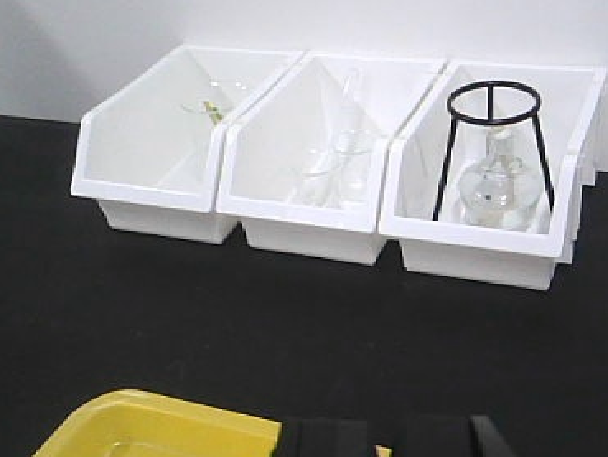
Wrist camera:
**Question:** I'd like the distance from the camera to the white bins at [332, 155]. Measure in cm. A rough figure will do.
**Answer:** 88 cm

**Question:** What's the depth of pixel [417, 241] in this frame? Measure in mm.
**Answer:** 682 mm

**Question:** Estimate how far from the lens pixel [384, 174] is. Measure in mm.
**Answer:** 684 mm

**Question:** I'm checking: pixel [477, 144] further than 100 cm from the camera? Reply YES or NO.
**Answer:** NO

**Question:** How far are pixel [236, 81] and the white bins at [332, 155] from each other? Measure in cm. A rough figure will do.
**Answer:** 14 cm

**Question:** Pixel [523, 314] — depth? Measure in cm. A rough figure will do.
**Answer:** 65 cm

